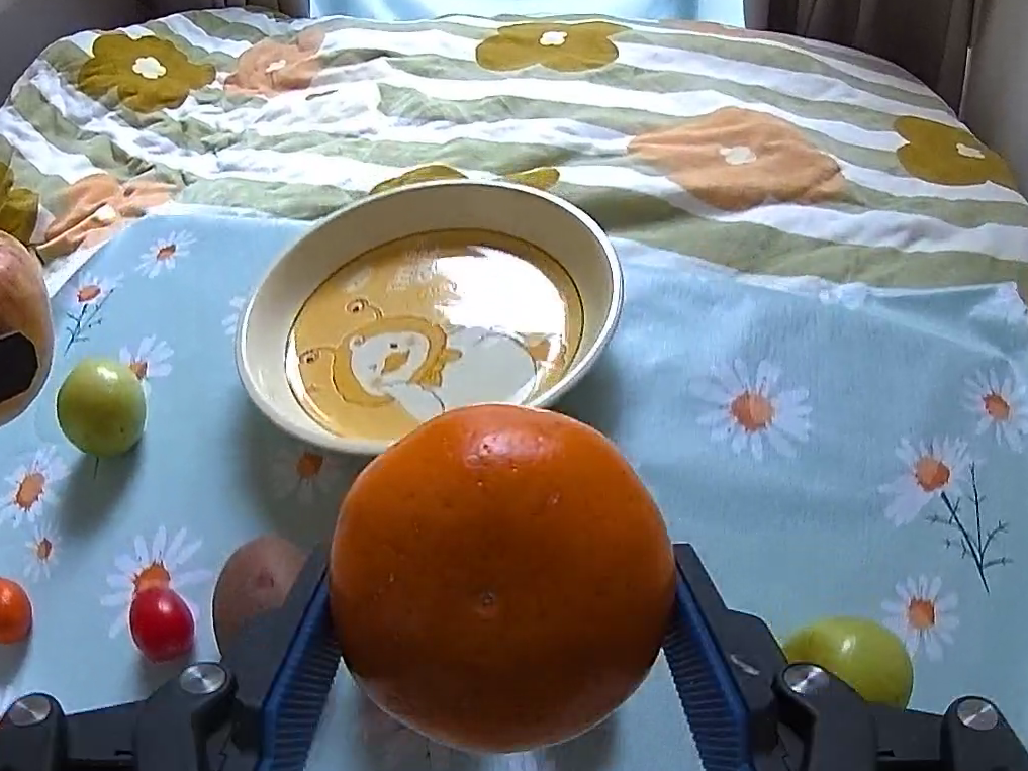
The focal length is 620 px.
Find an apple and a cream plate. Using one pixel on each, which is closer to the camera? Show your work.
Apple: pixel (101, 405), depth ≈ 28.2 cm
Cream plate: pixel (438, 296), depth ≈ 34.6 cm
Depths: 28.2 < 34.6
Closer: apple
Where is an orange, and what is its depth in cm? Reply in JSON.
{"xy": [499, 560], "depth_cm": 8.5}
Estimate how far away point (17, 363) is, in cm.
13.9
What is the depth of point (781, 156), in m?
0.718
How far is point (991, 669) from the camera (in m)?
0.184
